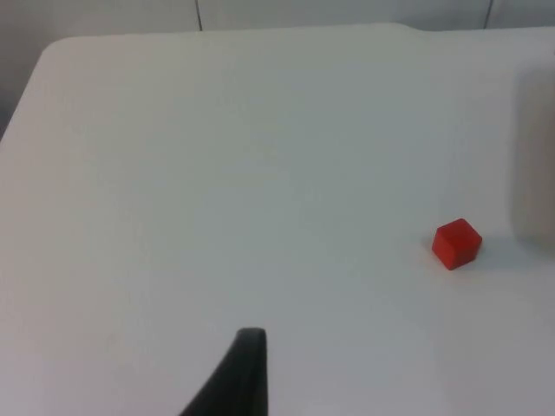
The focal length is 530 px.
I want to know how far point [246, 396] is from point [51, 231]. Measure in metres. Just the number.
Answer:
0.451
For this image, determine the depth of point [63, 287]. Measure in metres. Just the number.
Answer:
0.476
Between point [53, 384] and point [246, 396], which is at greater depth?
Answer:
point [53, 384]
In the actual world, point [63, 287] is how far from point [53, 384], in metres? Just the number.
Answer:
0.091
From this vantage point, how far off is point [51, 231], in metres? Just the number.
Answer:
0.518
